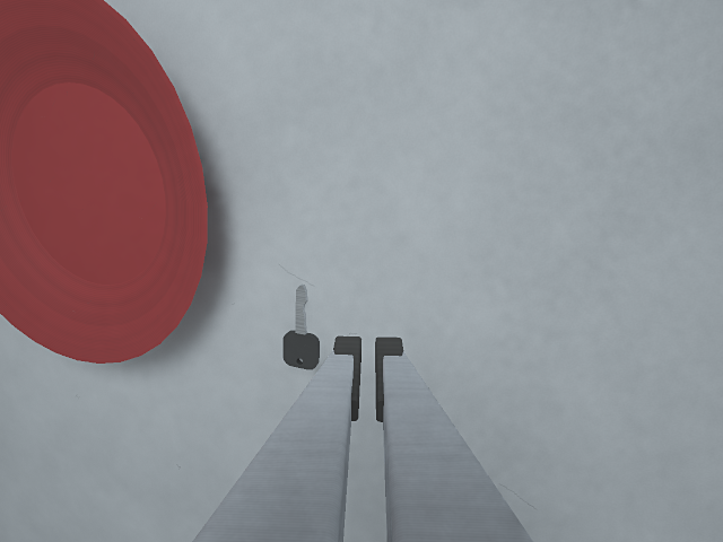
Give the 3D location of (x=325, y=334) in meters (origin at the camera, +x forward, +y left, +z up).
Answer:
(0.199, 0.020, -0.036)

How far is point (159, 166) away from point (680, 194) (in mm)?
245

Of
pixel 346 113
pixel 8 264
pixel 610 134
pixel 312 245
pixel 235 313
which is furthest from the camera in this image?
pixel 8 264

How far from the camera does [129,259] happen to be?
220 millimetres

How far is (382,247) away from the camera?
0.18 m

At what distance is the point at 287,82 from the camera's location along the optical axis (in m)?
0.17

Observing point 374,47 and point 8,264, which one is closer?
point 374,47

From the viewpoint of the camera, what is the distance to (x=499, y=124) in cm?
15.0

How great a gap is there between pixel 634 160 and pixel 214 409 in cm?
26.4

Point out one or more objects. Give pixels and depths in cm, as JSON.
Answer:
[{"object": "plate", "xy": [94, 184], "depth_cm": 21.3}, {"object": "key", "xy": [301, 339], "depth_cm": 20.0}]

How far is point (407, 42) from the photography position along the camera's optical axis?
0.15 metres

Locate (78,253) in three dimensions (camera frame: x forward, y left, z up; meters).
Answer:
(0.231, 0.184, 0.011)

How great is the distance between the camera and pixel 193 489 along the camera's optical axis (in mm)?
262

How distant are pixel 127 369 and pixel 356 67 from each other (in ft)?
0.81

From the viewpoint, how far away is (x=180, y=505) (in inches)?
10.65

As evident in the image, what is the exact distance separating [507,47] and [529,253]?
0.09 metres

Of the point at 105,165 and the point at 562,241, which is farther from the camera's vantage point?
the point at 105,165

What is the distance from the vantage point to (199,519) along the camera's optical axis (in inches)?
10.57
